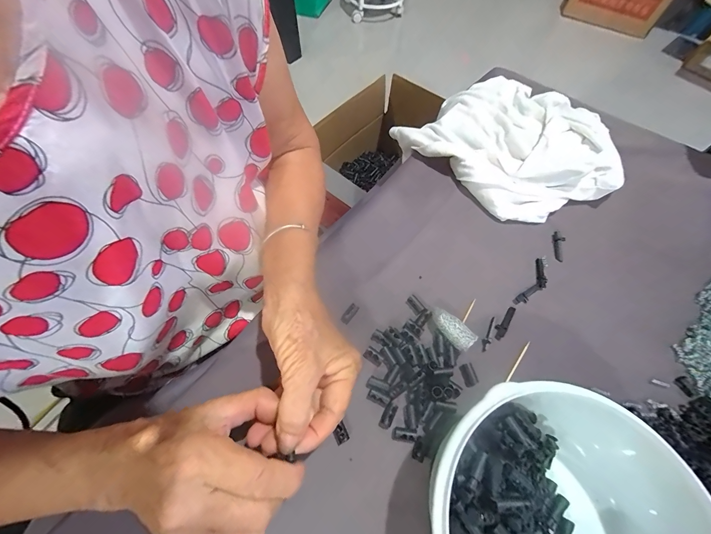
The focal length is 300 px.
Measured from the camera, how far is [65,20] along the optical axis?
5.23 inches

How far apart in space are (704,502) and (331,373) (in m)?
0.23

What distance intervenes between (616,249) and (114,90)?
455 millimetres

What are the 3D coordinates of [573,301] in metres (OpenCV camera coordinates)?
(0.226, 0.035, 0.312)

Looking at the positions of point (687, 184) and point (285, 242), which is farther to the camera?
point (687, 184)

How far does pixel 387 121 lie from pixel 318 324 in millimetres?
840

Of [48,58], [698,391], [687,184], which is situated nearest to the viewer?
[48,58]

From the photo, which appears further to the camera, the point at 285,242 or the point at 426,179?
the point at 426,179

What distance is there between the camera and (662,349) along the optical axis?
0.29 m

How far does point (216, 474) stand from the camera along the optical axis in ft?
0.56

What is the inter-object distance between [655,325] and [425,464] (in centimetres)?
26.4

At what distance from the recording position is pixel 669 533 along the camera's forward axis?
7.53 inches

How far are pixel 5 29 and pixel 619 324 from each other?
0.47 meters

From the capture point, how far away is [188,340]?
30.2 centimetres

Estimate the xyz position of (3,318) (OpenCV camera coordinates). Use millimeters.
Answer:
(-198, 29, 171)

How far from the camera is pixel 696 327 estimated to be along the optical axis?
28.8cm

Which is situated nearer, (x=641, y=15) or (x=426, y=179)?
(x=426, y=179)

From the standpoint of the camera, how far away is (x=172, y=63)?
0.557ft

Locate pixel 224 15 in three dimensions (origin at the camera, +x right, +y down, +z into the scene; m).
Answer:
(-0.078, -0.150, 0.181)

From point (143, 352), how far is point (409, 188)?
32.1 centimetres

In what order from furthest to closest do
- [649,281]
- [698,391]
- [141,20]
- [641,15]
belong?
[641,15] > [649,281] > [698,391] > [141,20]

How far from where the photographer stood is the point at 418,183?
1.253 feet

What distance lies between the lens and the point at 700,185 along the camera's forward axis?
373 mm
